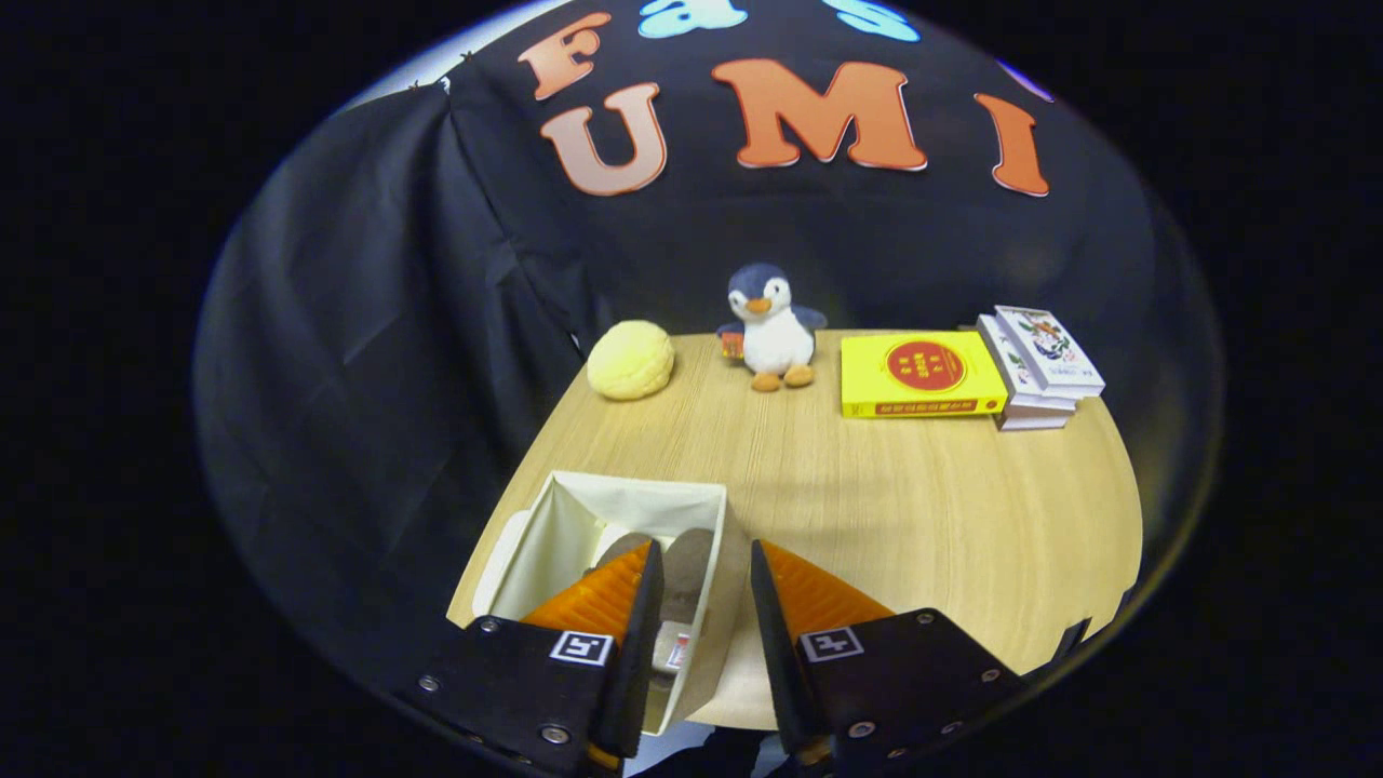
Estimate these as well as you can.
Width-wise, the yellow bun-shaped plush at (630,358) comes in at 167 mm.
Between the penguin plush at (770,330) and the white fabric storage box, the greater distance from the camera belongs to the penguin plush.
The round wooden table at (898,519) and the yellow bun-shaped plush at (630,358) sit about 496 mm from each other.
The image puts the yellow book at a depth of 469 mm.
